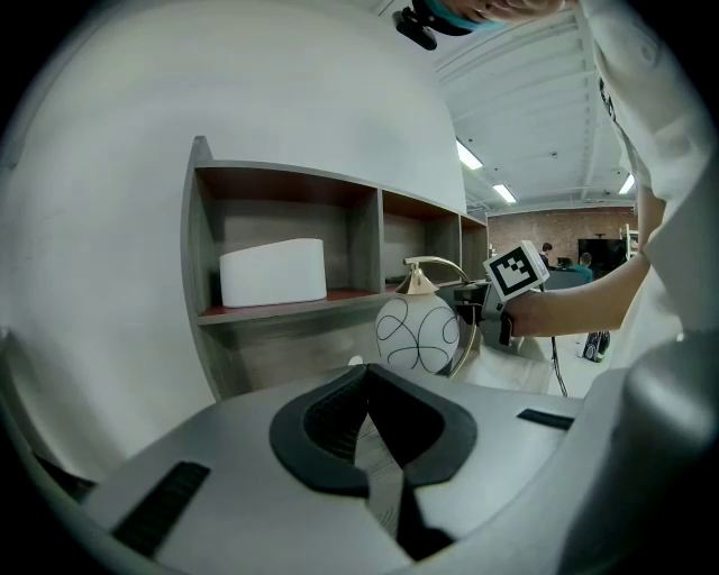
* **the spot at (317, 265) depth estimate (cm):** 28.3
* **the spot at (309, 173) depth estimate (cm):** 23.3
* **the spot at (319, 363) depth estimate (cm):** 41.2
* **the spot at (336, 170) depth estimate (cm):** 37.4
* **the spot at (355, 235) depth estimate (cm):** 38.6
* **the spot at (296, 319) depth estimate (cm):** 37.2
